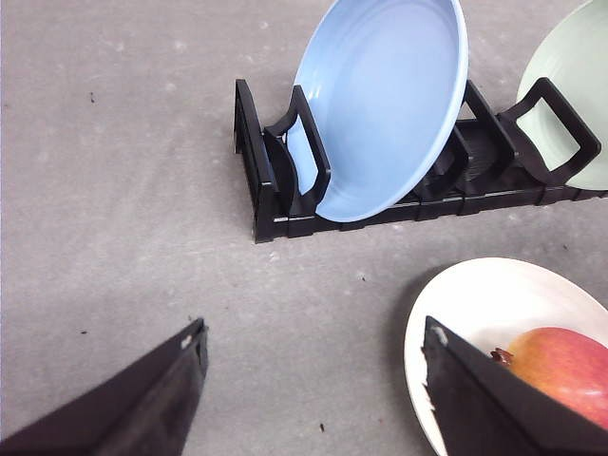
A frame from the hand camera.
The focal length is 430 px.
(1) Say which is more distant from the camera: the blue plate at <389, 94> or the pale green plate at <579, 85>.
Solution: The pale green plate.
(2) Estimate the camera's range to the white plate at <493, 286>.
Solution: 0.381 m.
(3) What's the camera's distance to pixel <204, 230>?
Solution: 0.375 m.
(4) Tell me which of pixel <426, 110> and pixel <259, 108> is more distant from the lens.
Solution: Pixel <259, 108>.
